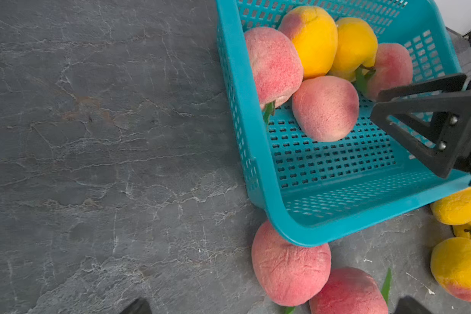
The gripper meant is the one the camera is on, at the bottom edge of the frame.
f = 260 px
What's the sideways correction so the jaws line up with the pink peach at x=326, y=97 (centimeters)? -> right: 6 cm
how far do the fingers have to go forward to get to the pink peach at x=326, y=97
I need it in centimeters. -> 21 cm
